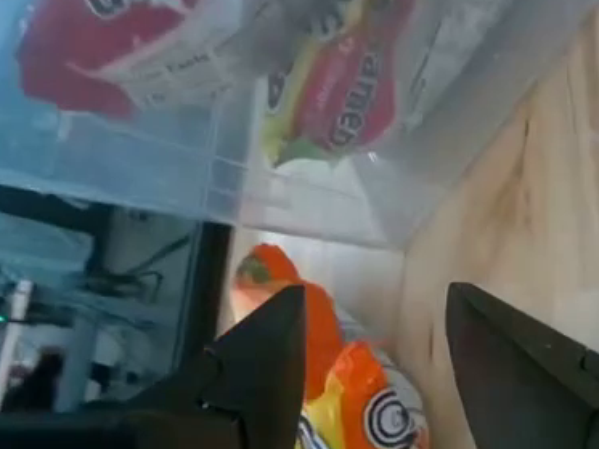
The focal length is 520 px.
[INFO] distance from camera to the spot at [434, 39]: 0.15 m.
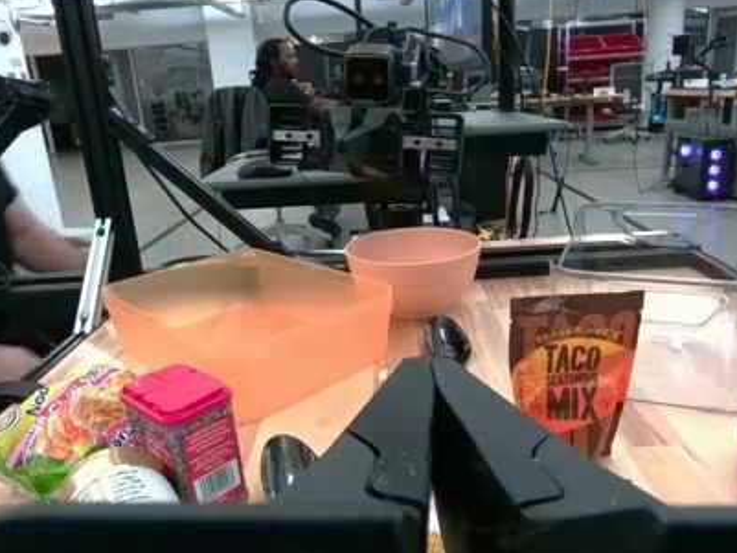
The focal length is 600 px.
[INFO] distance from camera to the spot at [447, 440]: 0.08 m.
